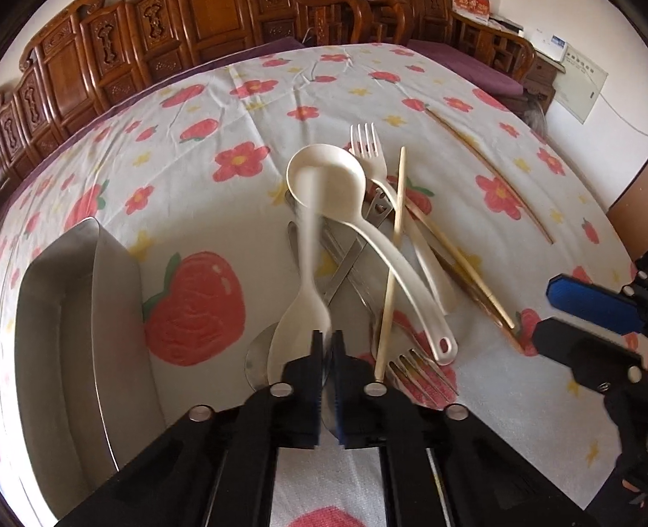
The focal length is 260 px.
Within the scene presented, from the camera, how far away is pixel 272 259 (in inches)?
6.57

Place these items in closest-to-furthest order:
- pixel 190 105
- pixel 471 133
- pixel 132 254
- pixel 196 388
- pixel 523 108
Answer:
1. pixel 196 388
2. pixel 132 254
3. pixel 471 133
4. pixel 190 105
5. pixel 523 108

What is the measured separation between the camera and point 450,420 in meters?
0.06

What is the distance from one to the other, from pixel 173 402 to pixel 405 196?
214 mm

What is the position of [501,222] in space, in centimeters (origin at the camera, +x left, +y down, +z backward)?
(-14.8, -3.6, -18.1)

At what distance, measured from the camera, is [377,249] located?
153 mm

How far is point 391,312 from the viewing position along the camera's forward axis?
0.14 m

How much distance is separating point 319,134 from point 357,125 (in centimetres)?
4.3

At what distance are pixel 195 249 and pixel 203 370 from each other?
0.281 ft

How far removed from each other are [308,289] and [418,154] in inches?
6.50

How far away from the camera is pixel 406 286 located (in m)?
0.14

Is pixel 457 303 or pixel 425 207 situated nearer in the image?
pixel 457 303

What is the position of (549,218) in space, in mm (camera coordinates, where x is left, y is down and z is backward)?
(-224, -47, -186)

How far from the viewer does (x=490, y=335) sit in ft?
0.45

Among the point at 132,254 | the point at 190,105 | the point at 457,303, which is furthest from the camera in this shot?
the point at 190,105

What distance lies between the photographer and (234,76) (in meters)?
0.34

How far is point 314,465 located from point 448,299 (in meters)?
0.12

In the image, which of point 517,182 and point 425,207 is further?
point 517,182

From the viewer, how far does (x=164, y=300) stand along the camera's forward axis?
15.4 cm

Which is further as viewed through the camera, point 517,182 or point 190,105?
point 190,105

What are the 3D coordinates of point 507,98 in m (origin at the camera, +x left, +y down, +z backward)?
(-0.693, -0.642, -0.664)

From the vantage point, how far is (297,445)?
0.06 metres

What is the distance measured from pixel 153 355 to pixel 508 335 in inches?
9.16
